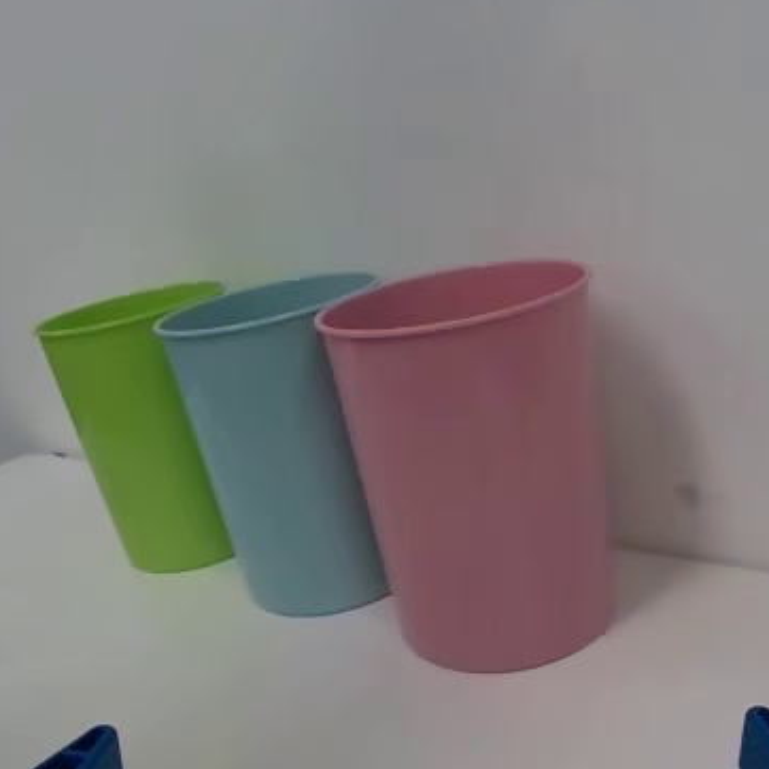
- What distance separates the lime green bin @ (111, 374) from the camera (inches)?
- Somewhere near 25.7 inches.
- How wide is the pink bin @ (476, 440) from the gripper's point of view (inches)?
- Best guess: 5.6 inches.
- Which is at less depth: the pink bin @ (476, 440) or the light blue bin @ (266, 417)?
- the pink bin
